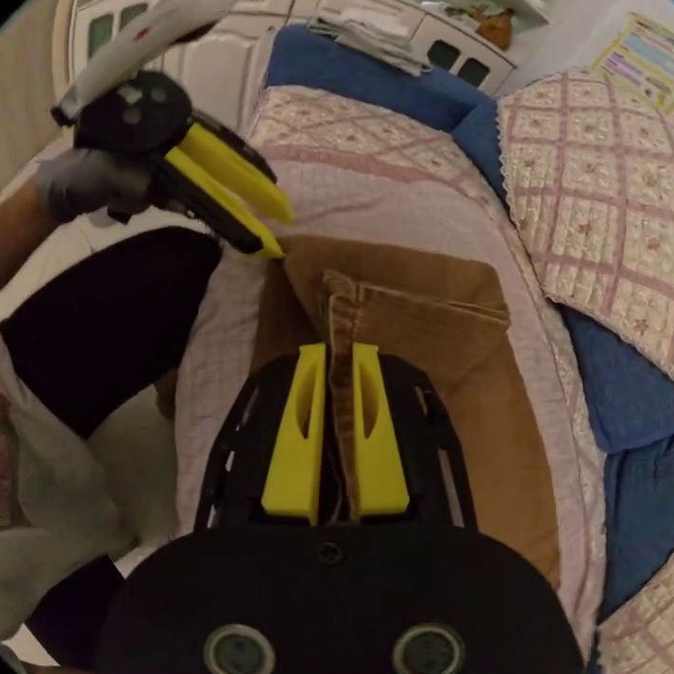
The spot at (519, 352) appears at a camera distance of 38 cm.
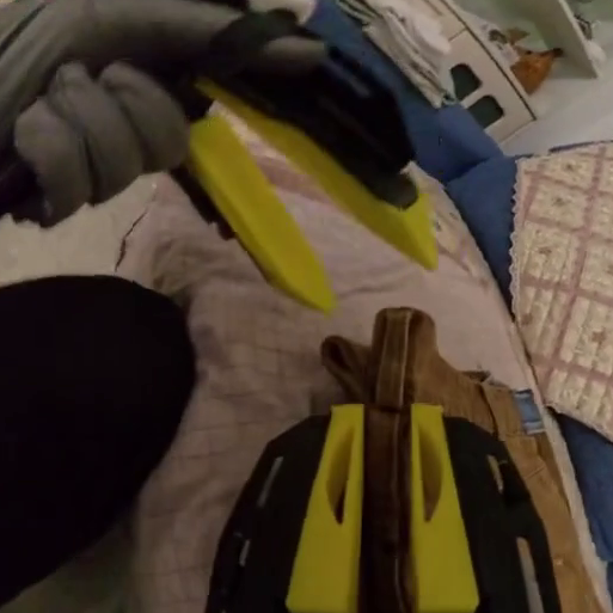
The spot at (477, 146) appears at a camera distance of 92 cm.
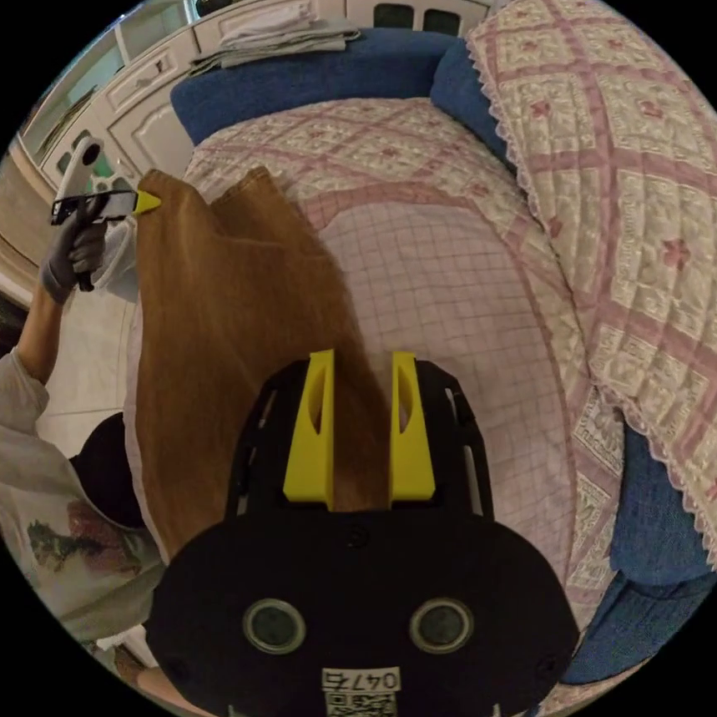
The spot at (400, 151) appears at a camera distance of 31 cm.
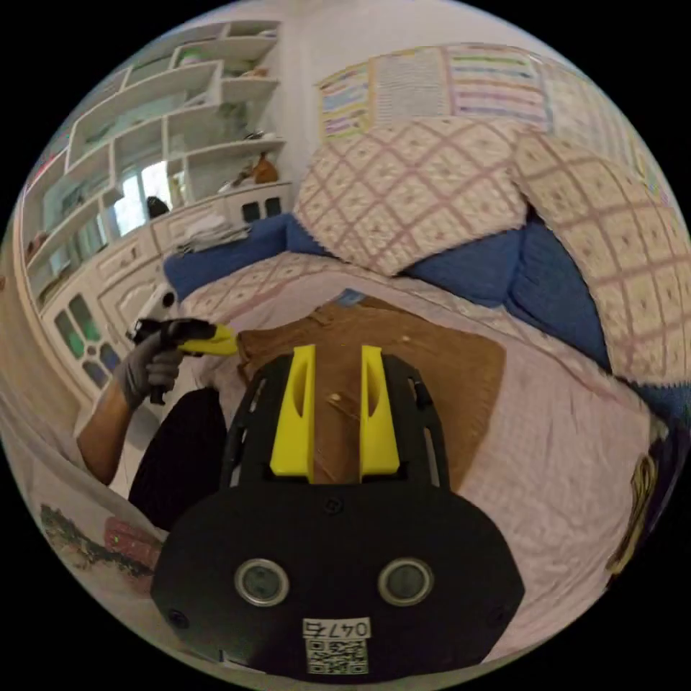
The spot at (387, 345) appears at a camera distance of 37 cm.
